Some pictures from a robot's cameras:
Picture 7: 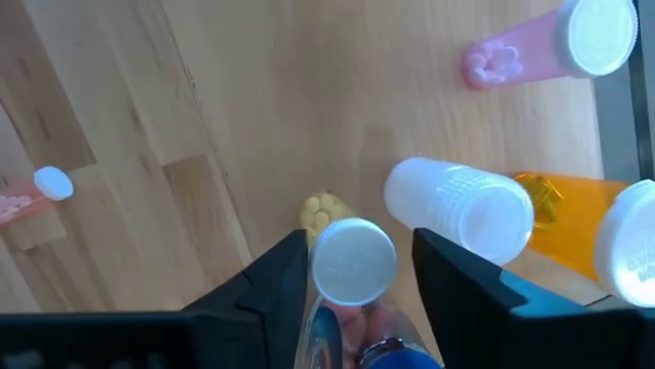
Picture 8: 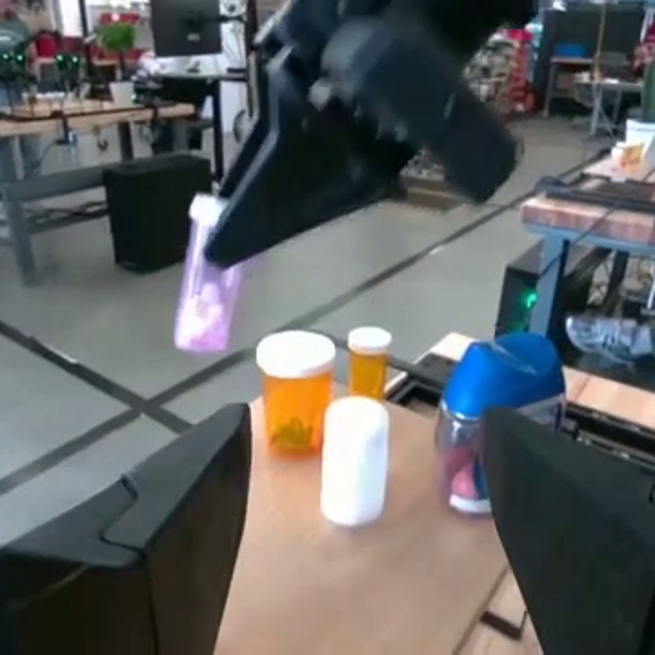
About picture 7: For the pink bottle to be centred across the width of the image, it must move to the right.
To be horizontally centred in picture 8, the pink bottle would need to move right.
